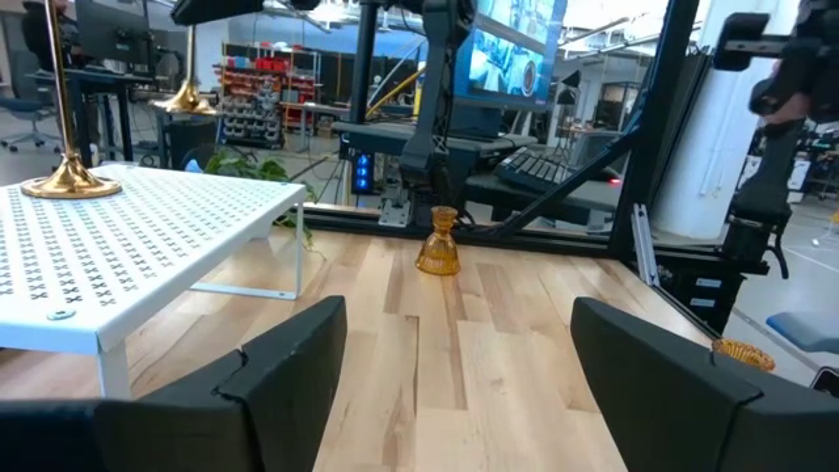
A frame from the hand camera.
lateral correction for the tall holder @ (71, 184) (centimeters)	33.5 to the left
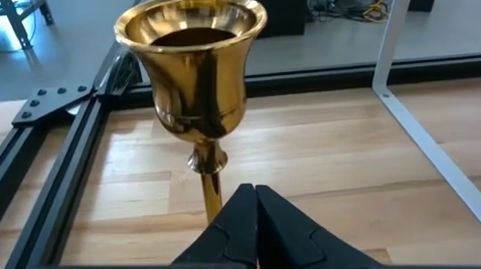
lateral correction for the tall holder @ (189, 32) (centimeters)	1.8 to the left
